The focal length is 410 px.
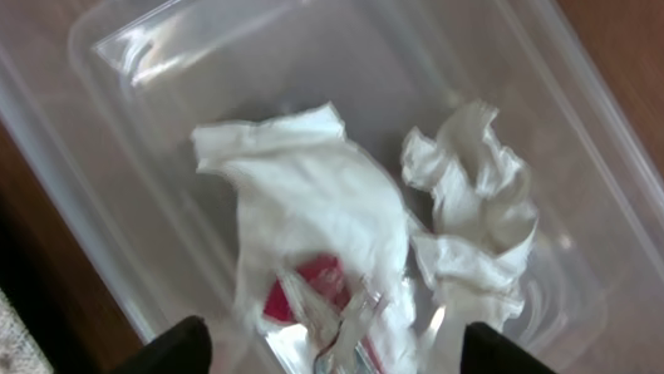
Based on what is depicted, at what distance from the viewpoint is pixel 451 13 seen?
0.261m

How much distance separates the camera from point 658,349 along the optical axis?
0.266m

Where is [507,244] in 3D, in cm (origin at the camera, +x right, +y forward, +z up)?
(8.2, 18.8, -2.7)

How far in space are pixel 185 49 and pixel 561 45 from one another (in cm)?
24.4

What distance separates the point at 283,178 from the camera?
203 millimetres

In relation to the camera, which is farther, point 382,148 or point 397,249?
point 382,148

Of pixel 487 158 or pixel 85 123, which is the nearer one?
pixel 487 158

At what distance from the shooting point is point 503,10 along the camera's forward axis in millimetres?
269

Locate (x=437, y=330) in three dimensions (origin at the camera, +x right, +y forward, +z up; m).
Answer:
(0.057, 0.217, -0.078)

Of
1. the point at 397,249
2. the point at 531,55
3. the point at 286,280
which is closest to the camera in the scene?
the point at 286,280

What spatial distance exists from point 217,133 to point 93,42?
0.324 ft

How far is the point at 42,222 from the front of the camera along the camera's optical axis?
227 millimetres

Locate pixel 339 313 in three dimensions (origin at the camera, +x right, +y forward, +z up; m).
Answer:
(0.004, 0.188, -0.059)

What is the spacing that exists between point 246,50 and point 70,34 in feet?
0.327

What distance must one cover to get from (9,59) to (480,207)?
0.887 feet

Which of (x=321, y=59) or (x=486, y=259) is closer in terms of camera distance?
(x=486, y=259)

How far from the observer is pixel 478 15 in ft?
0.869

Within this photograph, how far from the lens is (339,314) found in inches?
7.37

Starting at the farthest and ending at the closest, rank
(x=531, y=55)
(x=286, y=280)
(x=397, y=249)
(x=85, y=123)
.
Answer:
(x=531, y=55) > (x=85, y=123) > (x=397, y=249) > (x=286, y=280)

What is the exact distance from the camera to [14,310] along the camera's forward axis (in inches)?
8.42

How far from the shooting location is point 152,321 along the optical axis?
23.0cm

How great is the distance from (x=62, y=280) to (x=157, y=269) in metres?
0.051

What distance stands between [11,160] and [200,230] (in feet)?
0.362
